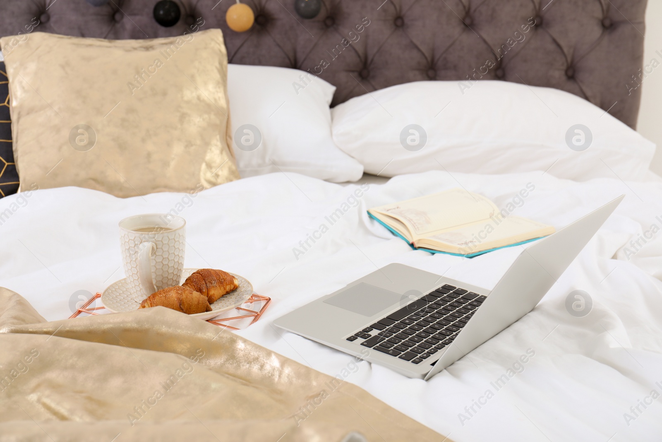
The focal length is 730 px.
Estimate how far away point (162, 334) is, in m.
0.75
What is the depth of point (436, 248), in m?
1.08
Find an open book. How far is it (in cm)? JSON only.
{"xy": [456, 223], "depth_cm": 115.2}
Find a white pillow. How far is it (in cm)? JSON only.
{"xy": [488, 131], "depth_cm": 149.2}
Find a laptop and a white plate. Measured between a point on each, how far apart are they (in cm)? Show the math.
Laptop: at (435, 306), depth ≈ 86.6 cm
White plate: at (223, 304), depth ≈ 85.2 cm
Difference in the image plane ≈ 24.9 cm
Depth difference = 86.6 - 85.2 = 1.4 cm
Straight-line distance = √(difference in the image plane² + depth difference²) = √(24.9² + 1.4²) = 24.9 cm
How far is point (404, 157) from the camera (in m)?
1.50
